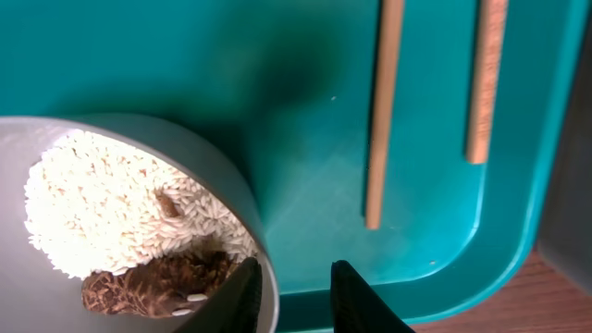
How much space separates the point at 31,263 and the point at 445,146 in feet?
0.593

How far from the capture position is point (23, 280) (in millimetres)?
124

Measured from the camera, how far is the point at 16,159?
0.109 m

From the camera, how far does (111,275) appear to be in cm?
12.4

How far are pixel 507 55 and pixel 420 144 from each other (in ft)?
0.141

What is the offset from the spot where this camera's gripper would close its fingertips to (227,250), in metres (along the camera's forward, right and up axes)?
(0.034, -0.029, -0.002)

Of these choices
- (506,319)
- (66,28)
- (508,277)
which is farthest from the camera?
(506,319)

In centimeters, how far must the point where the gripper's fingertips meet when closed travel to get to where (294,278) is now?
6.4

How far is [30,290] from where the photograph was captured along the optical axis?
0.125 meters

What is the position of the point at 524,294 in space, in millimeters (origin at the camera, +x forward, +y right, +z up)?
(162, 125, -70)

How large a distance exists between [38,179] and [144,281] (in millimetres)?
58

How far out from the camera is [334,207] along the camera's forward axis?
136 mm

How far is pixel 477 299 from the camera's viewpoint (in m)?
0.140

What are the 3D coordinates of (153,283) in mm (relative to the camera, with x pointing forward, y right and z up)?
(116, -56, -45)

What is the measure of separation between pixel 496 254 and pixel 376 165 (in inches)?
2.86

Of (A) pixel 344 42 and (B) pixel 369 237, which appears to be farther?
(B) pixel 369 237

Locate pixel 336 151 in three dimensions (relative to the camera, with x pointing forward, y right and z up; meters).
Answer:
(0.125, 0.016, 0.007)

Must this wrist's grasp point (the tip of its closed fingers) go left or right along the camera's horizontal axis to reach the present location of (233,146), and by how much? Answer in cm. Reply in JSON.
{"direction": "left", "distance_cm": 2.5}

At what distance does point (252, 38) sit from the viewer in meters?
0.107

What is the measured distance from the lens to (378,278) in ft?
0.507

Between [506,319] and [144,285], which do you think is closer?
[144,285]

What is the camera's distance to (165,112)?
118mm

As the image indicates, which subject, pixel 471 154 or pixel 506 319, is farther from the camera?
pixel 506 319

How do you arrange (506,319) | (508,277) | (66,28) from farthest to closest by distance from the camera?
(506,319) → (508,277) → (66,28)

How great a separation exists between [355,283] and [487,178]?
0.294 ft

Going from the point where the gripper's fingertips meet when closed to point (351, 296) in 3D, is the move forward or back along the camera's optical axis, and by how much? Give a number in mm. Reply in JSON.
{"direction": "back", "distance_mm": 26}

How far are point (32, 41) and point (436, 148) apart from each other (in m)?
0.158
